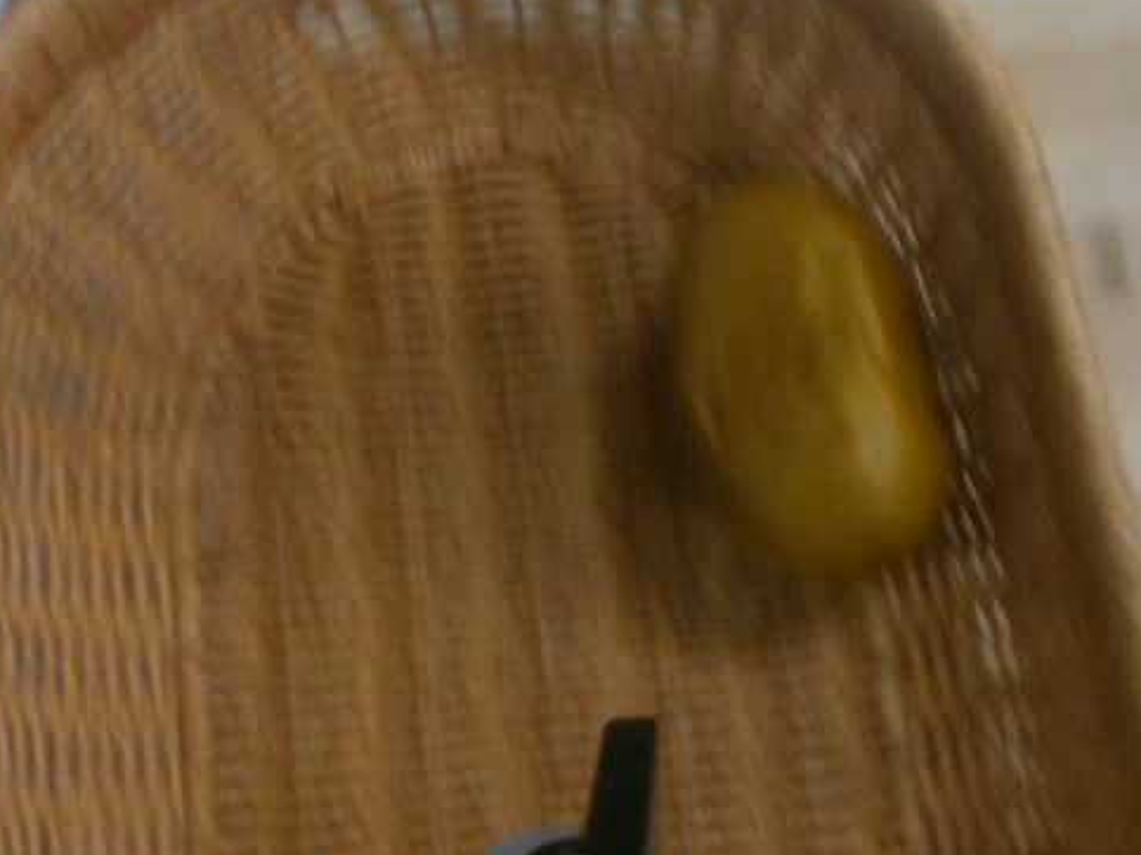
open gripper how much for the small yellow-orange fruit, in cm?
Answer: roughly 5.2 centimeters
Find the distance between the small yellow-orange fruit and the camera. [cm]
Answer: roughly 29.5 centimeters
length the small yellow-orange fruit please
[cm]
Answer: roughly 9.0 centimeters
